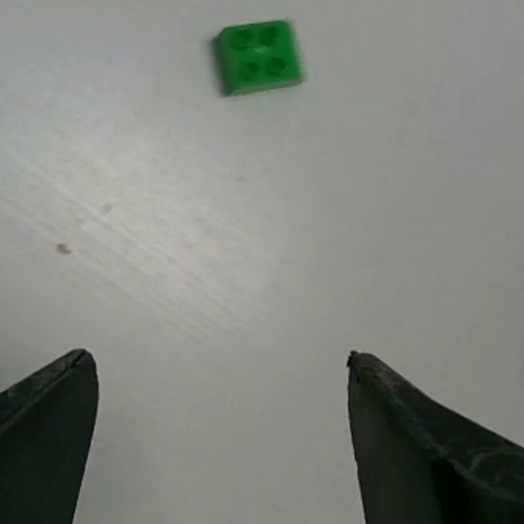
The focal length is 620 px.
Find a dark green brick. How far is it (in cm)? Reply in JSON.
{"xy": [256, 54], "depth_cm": 32.1}
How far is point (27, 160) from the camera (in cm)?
29.9
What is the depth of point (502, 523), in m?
0.061
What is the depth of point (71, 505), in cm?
12.8
